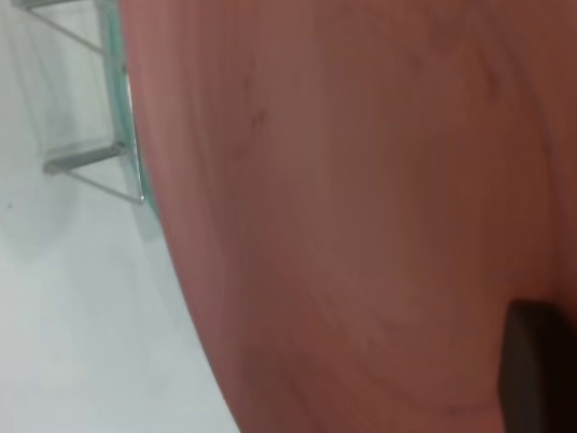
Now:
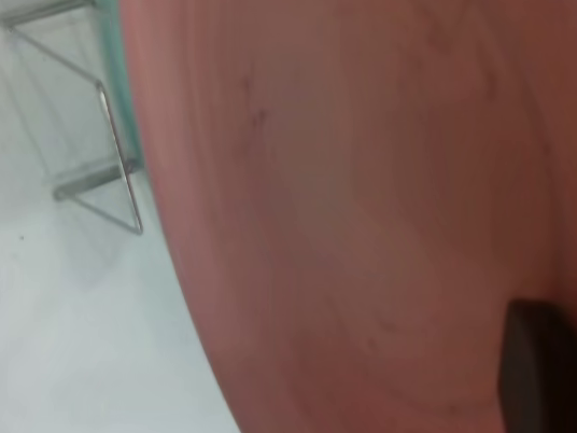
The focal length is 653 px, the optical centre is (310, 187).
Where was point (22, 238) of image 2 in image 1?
[11, 206]
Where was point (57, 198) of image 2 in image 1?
[48, 171]
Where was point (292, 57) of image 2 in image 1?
[301, 60]
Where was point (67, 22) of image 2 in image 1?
[76, 10]
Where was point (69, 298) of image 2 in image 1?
[47, 268]
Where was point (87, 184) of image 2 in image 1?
[76, 162]
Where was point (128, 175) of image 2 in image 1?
[114, 157]
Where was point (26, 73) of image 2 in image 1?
[33, 53]
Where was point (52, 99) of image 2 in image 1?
[54, 79]
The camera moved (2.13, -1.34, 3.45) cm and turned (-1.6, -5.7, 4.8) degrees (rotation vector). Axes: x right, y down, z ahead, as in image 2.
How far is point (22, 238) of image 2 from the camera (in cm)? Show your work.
Match in image 1: (11, 206)
Lens distortion: small
With the camera's turn undone = (11, 206) rotated by (1.6, 5.7, -4.8) degrees = (88, 209)
Disparity in x = 88 − 22 = 66 px
Pixels from centre = 88 − 310 = -222 px
Depth = (focal length × move right − pixels from centre × move ahead) / disparity = (653 × 2.13 − (-222) × 3.45) / 66 = (1390.89 − (-765.9)) / 66 = 2156.79 / 66 = 32.7 cm
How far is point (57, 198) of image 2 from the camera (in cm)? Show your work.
Match in image 1: (48, 171)
Lens distortion: small
With the camera's turn undone = (48, 171) rotated by (1.6, 5.7, -4.8) degrees = (119, 172)
Disparity in x = 119 − 57 = 62 px
Pixels from centre = 119 − 310 = -191 px
Depth = (focal length × move right − pixels from centre × move ahead) / disparity = (653 × 2.13 − (-191) × 3.45) / 62 = (1390.89 − (-658.95)) / 62 = 2049.84 / 62 = 33.1 cm
